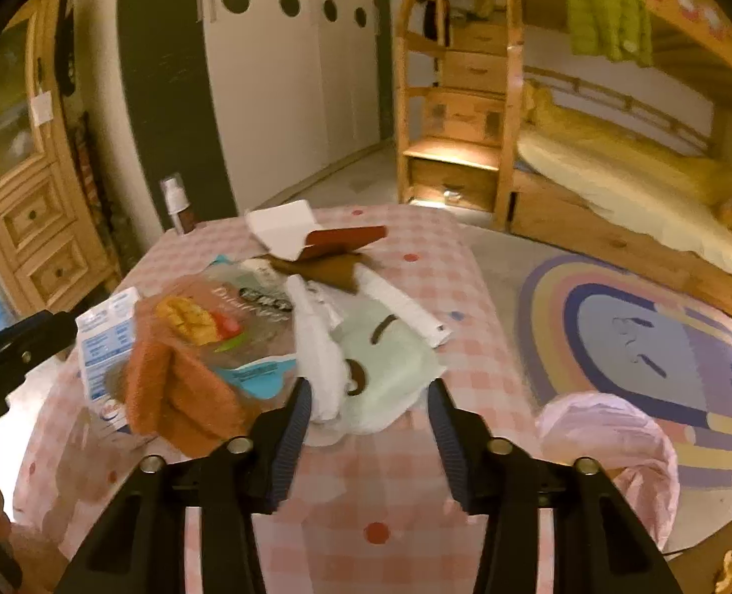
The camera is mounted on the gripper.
Does the white flattened box near (x=285, y=226) fall at a range of less than 60cm from the camera?
(1) Yes
(2) No
(1)
What's the straight distance from the spray bottle near (x=178, y=206) over to the pale green sheet near (x=391, y=366)?
(1) 19cm
(2) 79cm
(3) 39cm
(3)
what is distance of the pink bag near (x=611, y=446) to the camera
(1) 21cm
(2) 13cm
(3) 49cm
(4) 32cm
(4)
Find the distance between the white flattened box near (x=285, y=226) and the white crumpled wrapper near (x=315, y=351).
(1) 26cm
(2) 7cm
(3) 13cm
(1)
Depth of the wooden bunk bed near (x=616, y=171) minus depth of point (x=343, y=543)?
(1) 80cm
(2) 126cm
(1)
